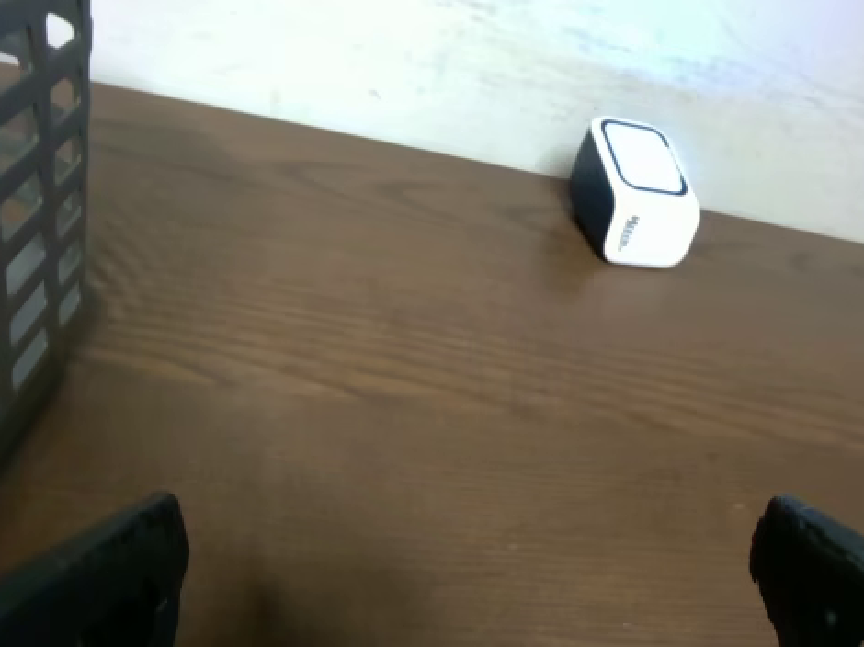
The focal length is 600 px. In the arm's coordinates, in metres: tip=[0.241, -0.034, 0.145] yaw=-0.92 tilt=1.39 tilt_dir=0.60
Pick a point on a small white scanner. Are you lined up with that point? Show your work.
Small white scanner: pixel (635, 204)
Going straight down, the gripper lands: below the picture
Offset right in the picture ≈ 0.165 m
Offset up in the picture ≈ 0.386 m
Picture right, in the arm's axes = (cos(yaw), sin(yaw)) = (cos(-0.92), sin(-0.92)) = (0.606, -0.796)
Picture up, in the arm's axes = (-sin(yaw), cos(yaw)) = (0.796, 0.606)
Move = offset right × picture right + offset up × picture up = 0.165 × (0.606, -0.796) + 0.386 × (0.796, 0.606) = (0.407, 0.103) m
Goal = tip + move = (0.241, -0.034) + (0.407, 0.103) = (0.648, 0.069) m
Distance to move = √(0.407² + 0.103²) = 0.420 m
Lined up (within 0.02 m)? 0.420 ≥ 0.02, so no
